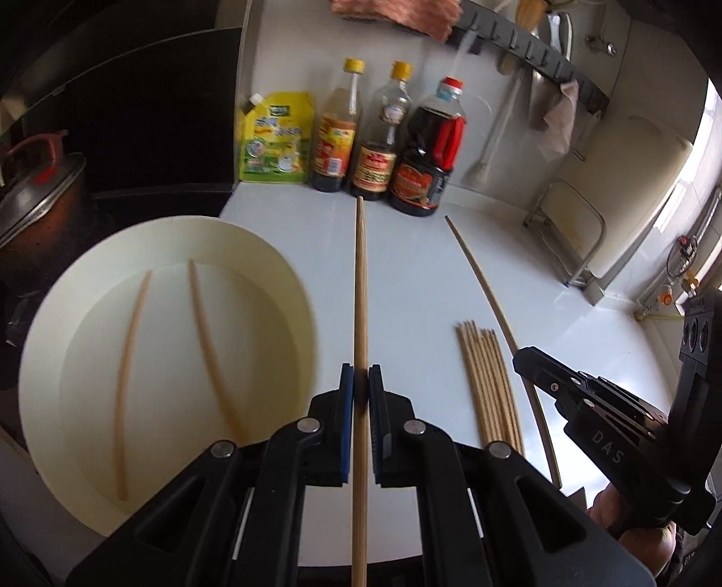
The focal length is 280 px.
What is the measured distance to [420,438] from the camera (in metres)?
0.070

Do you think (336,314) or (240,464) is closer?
(240,464)

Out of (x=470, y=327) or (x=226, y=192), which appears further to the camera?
(x=226, y=192)

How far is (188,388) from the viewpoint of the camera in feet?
0.609

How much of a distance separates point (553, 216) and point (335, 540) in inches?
27.55

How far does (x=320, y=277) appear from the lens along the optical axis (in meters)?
0.332

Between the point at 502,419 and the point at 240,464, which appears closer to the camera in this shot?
the point at 240,464

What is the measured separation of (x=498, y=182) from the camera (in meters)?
0.525

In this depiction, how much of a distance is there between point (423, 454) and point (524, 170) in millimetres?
653

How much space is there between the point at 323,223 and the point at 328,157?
12.2 cm

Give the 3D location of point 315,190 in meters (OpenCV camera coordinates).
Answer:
(-0.082, -0.201, 0.467)

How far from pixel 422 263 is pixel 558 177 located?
17.22 inches

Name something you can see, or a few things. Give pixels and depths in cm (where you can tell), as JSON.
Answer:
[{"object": "yellow pouch", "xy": [275, 140], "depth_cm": 41.7}, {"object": "cream bowl", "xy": [280, 289], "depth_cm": 24.3}, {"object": "lidded pot", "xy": [41, 199]}, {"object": "bamboo chopstick", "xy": [360, 289]}, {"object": "counter", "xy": [586, 343], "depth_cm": 37.0}]

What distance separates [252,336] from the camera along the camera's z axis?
0.233 meters

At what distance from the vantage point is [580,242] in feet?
1.408

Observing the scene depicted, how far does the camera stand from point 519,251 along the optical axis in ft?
1.637

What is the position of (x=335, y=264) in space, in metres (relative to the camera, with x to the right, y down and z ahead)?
(-0.032, -0.049, 0.352)

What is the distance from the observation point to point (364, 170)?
1.422 feet
